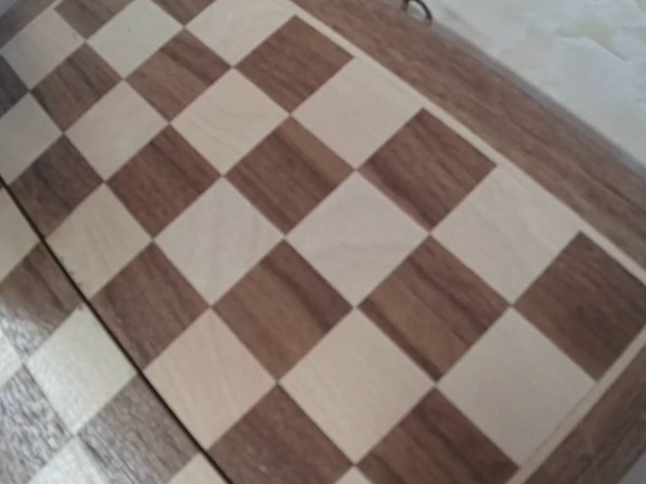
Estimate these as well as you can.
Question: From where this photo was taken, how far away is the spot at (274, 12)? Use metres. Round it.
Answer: Approximately 0.21 metres.

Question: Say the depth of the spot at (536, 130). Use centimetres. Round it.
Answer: Approximately 18 centimetres.

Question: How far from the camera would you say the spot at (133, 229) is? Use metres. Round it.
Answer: Approximately 0.19 metres.

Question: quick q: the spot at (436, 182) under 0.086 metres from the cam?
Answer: No.

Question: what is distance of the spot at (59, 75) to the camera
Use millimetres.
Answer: Approximately 224 millimetres.

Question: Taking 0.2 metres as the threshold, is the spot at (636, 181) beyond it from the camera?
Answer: No.

